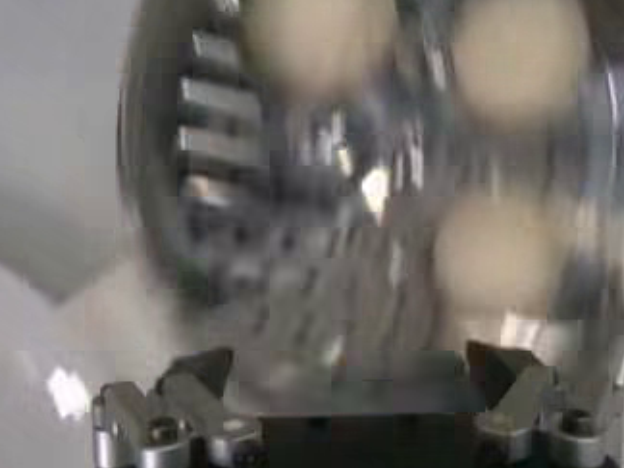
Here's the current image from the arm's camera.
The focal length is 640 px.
Can you measure the surface at (611, 135) to the surface at (376, 338), in m? 0.191
Of the surface at (376, 338) and the surface at (70, 401), which one is farther from the camera? surface at (70, 401)
Calculate the distance from the surface at (286, 116) to the surface at (20, 416). Measure in m. 0.280
So which is further, the surface at (20, 416) or the surface at (286, 116)? surface at (20, 416)
Estimate the camera's range to the surface at (611, 135). Measure in m. 0.379
What's the camera's distance to the surface at (249, 230), in m? 0.326
